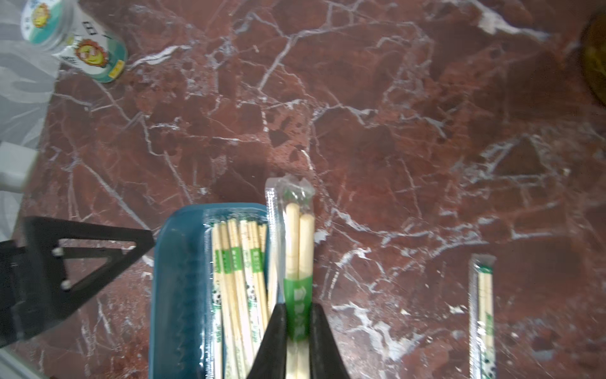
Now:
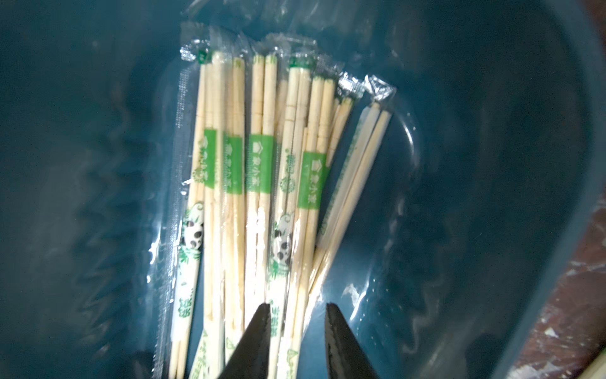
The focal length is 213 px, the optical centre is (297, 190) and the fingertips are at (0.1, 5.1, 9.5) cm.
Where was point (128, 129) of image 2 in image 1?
[189, 258]
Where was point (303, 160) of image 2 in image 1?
[251, 253]
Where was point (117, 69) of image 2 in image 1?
[184, 238]
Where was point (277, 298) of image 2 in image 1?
[254, 319]
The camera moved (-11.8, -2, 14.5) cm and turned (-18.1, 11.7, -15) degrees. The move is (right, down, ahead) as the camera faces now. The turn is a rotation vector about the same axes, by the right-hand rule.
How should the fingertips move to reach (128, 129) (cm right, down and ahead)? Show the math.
In image 1: (189, 258)
Lens distortion: small, but non-square pixels can throw off triangulation
Estimated depth ≈ 10.4 cm
Right of the camera ≈ -8.2 cm
Down from the camera ≈ -2.8 cm
Offset = (right, down, depth) - fingertips = (-8.2, -2.8, 10.4) - (0.1, 5.1, 9.5) = (-8.3, -7.9, 0.9) cm
Between the fingers? no
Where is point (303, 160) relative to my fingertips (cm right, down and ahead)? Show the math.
In image 1: (251, 253)
Lens distortion: small
Corrected for the turn = (251, 253) rotated by (18.1, -11.7, 15) degrees = (198, 166)
Disparity in x = 198 - 303 = -105 px
Pixels from centre = 198 - 297 = -99 px
Depth = (focal length × move right - pixels from centre × move ahead) / disparity = (213 × (-11.8) - (-99) × 14.5) / (-105) = (-2513.4 - (-1435.5)) / (-105) = -1077.9 / (-105) = 10.3 cm
Right of the camera = (x - centre x) × depth / focal length = (303 - 297) × 10.3 / 213 = 0.3 cm
Down from the camera = (y - centre y) × depth / focal length = (160 - 190) × 10.3 / 213 = -1.5 cm
Offset = (right, down, depth) - fingertips = (0.3, -1.5, 10.3) - (0.1, 5.1, 9.5) = (0.2, -6.6, 0.8) cm
Between the fingers? no
